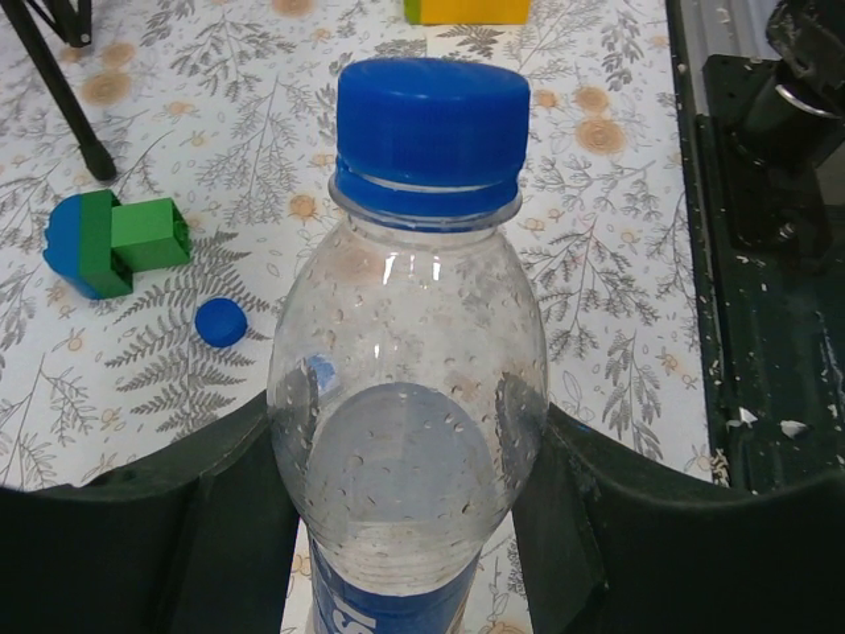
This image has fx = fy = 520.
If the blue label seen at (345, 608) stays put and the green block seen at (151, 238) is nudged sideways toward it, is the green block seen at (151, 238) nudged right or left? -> right
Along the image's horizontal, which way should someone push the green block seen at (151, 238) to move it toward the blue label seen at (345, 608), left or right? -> right
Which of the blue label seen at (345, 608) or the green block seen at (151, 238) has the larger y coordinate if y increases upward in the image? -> the green block
